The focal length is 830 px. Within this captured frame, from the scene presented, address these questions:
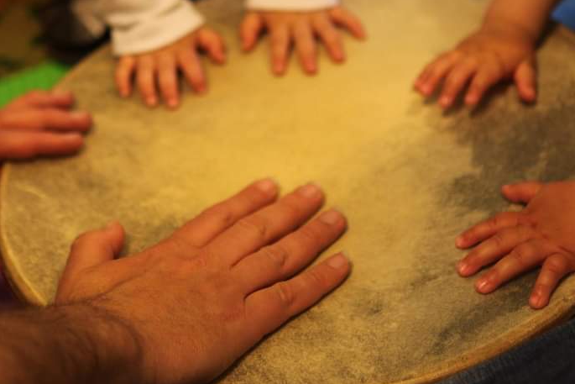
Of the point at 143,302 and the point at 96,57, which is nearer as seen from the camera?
the point at 143,302

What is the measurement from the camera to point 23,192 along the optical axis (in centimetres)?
82

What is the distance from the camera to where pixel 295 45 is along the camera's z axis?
3.15ft

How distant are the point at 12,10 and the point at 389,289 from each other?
2.57 feet

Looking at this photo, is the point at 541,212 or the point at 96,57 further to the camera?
the point at 96,57

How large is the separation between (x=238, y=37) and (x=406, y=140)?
0.88ft

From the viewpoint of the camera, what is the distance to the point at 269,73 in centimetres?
93

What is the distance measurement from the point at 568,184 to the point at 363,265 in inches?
7.6

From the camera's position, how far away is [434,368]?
65 centimetres

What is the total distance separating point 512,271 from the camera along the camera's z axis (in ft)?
2.29

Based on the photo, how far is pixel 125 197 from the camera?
82cm

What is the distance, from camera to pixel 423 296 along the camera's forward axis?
2.32ft

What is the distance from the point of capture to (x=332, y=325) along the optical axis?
0.69 m

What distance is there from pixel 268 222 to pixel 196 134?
0.55ft

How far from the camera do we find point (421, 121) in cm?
86

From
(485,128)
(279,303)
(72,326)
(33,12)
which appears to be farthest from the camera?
(33,12)

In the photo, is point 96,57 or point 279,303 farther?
point 96,57

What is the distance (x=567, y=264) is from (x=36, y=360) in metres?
0.43

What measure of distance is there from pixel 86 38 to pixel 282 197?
616mm

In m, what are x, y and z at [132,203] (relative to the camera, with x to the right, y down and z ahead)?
(-0.15, 0.01, 0.81)

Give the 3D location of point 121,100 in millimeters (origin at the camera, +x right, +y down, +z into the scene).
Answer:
(-187, -103, 921)

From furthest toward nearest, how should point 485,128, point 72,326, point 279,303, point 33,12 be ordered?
point 33,12 → point 485,128 → point 279,303 → point 72,326

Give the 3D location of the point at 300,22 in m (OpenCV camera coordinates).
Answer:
(0.01, -0.20, 0.96)
